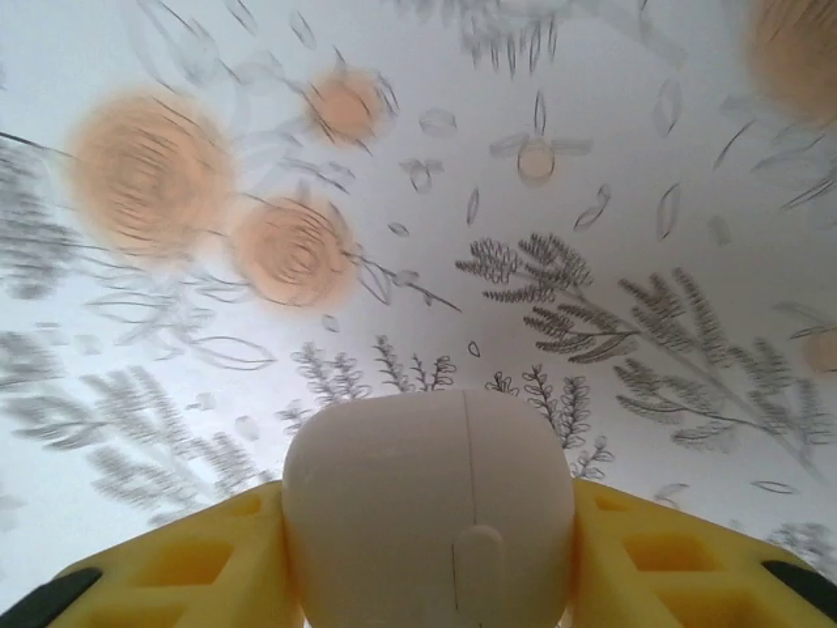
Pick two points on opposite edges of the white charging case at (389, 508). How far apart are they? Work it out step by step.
Real span ≈ 4.3 cm
Opposite edges: (284, 508), (573, 508)
Span in pixels = 573 − 284 = 289 px
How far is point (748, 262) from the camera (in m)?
0.127
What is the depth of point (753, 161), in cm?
12.4
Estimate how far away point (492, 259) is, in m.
0.129
